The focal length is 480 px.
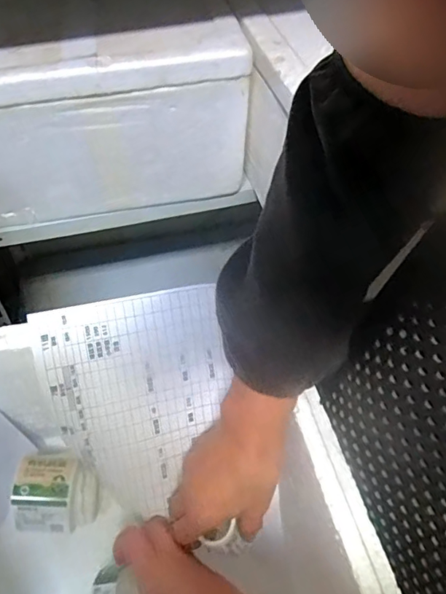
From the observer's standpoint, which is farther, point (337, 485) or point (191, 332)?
point (191, 332)

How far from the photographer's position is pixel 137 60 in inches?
22.15

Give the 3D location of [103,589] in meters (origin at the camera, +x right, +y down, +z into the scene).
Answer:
(-0.111, 0.258, 0.455)

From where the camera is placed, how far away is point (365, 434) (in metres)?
0.398

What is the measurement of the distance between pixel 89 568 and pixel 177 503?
0.143 metres

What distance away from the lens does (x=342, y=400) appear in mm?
415

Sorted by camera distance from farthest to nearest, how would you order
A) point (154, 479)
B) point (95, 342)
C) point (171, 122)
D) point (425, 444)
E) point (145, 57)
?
point (171, 122) → point (145, 57) → point (154, 479) → point (95, 342) → point (425, 444)

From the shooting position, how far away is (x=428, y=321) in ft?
1.065

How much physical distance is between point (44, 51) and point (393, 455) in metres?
0.593

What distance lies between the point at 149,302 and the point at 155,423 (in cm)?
11.8

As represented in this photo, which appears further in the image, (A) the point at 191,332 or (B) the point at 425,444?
(A) the point at 191,332

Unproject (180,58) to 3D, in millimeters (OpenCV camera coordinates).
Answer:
(-55, -301, 576)

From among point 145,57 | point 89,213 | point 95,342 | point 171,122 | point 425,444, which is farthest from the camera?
point 89,213

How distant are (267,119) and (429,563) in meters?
0.490

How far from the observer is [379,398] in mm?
375

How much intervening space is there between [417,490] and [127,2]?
2.412ft

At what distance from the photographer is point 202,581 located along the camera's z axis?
40.6 centimetres

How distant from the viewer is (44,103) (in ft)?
1.859

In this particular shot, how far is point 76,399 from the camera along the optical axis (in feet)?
1.431

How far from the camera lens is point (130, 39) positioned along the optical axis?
59.6 centimetres

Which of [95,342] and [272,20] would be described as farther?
[272,20]

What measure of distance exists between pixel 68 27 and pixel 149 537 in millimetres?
671

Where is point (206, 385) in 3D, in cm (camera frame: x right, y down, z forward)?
(-1.9, 8.1, 47.3)
